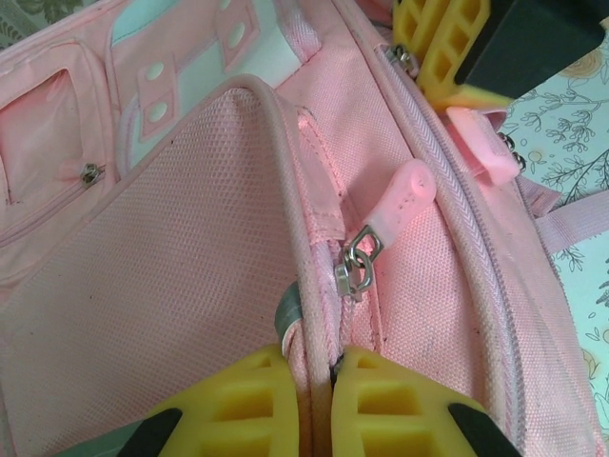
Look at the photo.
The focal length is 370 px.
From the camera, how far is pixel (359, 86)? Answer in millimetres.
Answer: ~137mm
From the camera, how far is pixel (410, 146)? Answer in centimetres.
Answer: ~11.8cm
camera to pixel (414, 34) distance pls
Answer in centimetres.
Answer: ~15.1cm
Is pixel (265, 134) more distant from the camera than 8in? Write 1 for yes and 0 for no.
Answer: 0
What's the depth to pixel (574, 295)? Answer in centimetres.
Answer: ~23.9cm
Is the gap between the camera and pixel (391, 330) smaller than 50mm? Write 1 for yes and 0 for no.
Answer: 0
